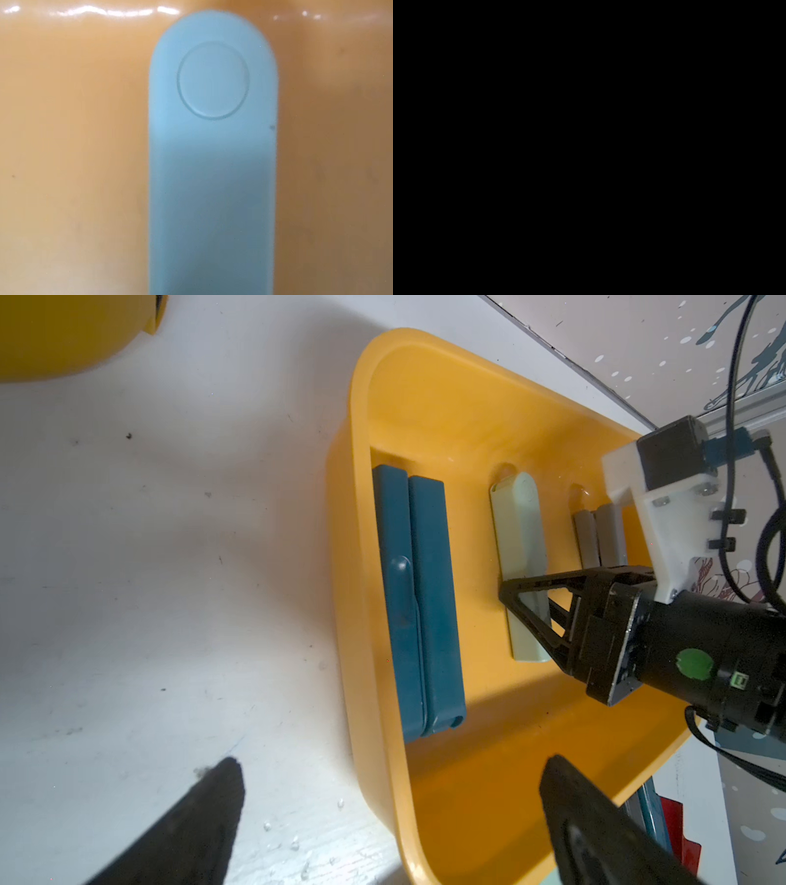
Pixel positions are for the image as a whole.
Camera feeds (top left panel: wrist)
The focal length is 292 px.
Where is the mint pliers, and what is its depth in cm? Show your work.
Position in the image: (213, 186)
Edge pixels: (149, 223), (274, 224)
Apparent size = sqrt((274 - 149)**2 + (224 - 223)**2) = 125 px
Actual size ~ 2.9 cm
Depth = focal length * actual size / apparent size = 292 * 2.9 / 125 = 6.8 cm
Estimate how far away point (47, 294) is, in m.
0.094
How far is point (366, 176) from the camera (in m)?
0.091
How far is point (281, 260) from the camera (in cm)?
9.2
